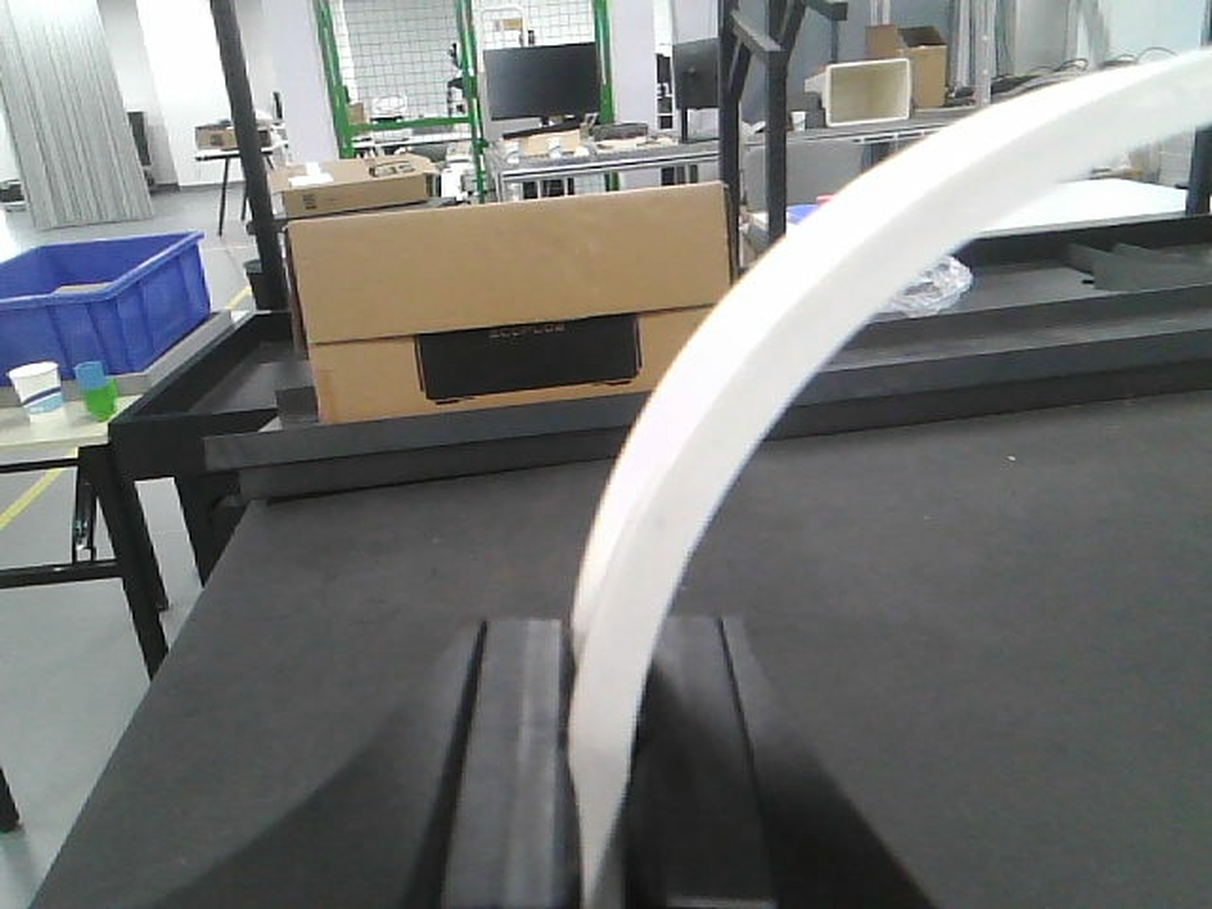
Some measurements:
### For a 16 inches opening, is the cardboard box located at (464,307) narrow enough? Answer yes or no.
Yes.

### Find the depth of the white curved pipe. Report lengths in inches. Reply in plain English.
Estimated at 3.3 inches.

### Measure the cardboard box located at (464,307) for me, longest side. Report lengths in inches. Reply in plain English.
Probably 17.5 inches.

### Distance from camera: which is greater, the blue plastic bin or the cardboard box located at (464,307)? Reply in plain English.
It would be the blue plastic bin.

